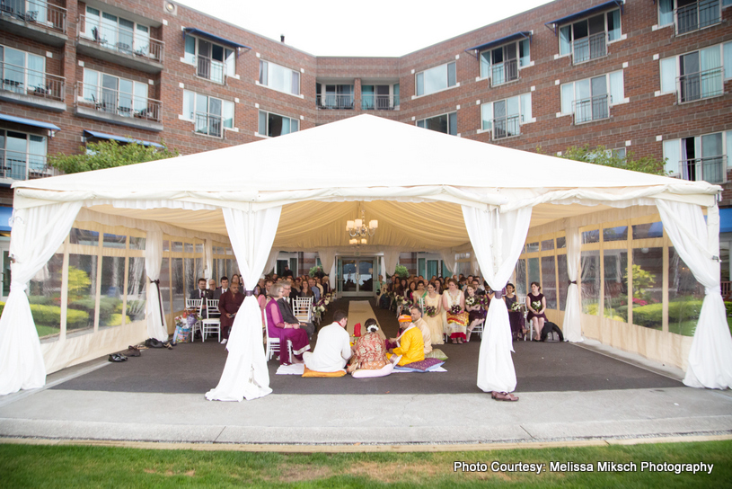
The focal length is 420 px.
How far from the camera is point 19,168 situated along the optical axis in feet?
44.4

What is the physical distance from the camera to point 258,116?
19.1 m

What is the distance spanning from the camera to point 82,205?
5203 mm

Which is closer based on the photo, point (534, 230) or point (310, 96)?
point (534, 230)

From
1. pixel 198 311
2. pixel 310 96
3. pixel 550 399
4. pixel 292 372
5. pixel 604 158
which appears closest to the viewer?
pixel 550 399

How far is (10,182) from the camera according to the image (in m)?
12.8

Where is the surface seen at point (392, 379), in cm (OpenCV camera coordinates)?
(34, 176, 549)

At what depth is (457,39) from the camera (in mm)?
19406

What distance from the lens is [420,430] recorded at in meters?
3.69

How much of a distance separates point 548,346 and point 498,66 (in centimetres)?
1436

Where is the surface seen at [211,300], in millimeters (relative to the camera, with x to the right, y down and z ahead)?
(-3273, 1189, 8953)

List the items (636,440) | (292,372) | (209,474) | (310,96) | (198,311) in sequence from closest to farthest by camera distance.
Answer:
(209,474) < (636,440) < (292,372) < (198,311) < (310,96)

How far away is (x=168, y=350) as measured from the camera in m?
7.56

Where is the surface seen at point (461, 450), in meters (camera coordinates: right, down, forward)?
(0.75, 1.63, 3.34)

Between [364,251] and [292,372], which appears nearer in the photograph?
[292,372]

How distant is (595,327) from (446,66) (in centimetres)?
1535

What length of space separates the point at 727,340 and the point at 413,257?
17.8 metres

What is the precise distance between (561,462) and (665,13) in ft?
56.1

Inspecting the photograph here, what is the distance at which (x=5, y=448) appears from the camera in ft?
10.9

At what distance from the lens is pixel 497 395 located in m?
4.55

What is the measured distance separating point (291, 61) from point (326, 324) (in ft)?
46.7

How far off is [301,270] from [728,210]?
680 inches

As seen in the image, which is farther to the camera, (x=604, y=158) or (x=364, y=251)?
(x=364, y=251)
